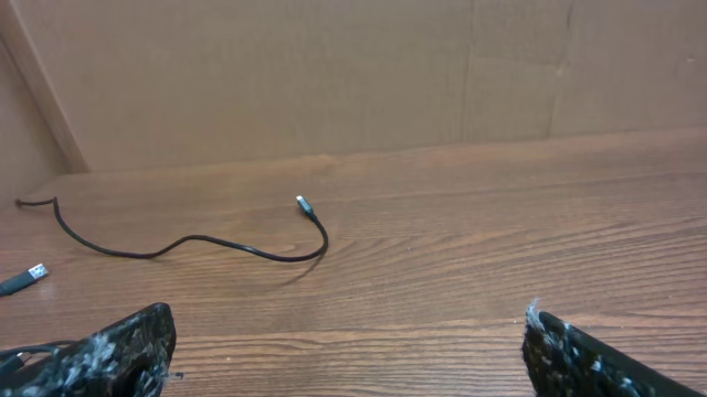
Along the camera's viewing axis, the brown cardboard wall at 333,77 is 0.57 meters out.
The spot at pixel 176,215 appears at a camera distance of 0.49 meters.
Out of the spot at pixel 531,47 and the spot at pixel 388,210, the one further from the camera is the spot at pixel 531,47.
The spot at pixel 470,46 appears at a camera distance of 0.54 meters.
